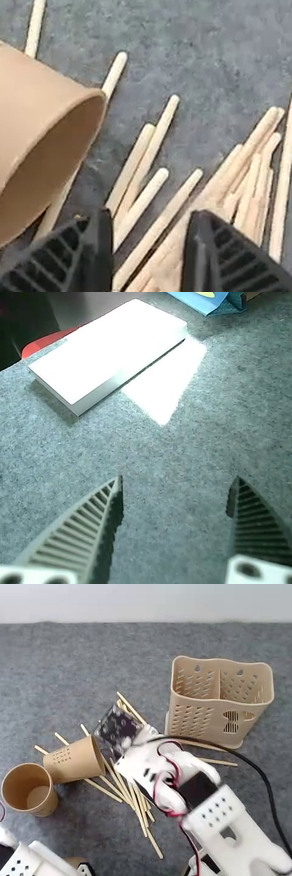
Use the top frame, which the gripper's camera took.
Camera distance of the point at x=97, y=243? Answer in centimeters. Maybe 12.0 centimeters.
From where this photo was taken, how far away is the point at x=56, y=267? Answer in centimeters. About 11.1 centimeters from the camera.
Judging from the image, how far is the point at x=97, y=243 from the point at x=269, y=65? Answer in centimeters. I'd say 22.5 centimeters.
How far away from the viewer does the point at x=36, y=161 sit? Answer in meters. 0.242 meters from the camera.
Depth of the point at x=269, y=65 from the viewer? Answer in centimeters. Its depth is about 32.0 centimeters.
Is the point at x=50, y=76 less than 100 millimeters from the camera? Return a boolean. false
